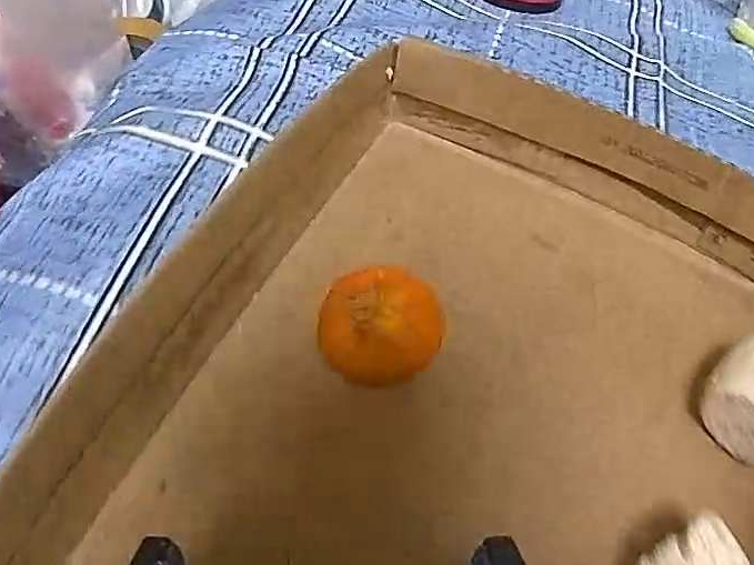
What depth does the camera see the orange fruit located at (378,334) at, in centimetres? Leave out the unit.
17.1
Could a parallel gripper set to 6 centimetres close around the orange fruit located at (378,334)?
yes
